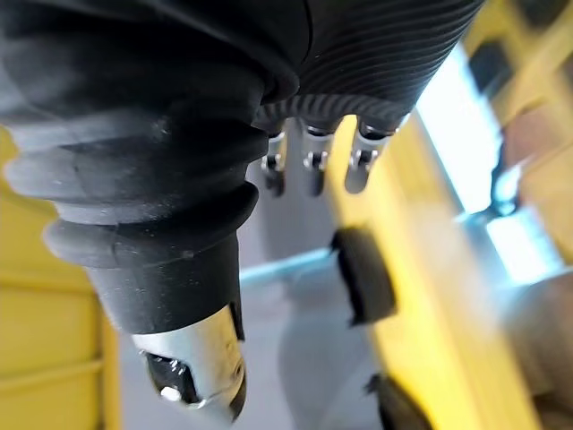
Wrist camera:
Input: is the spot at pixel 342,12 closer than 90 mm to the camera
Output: Yes.
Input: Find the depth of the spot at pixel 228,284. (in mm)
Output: 88 mm.
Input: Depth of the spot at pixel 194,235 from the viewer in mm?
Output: 65 mm.
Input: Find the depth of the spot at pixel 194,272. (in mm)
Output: 75 mm.
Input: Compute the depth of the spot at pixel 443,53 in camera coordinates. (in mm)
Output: 81 mm.
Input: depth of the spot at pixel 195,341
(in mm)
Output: 87 mm.
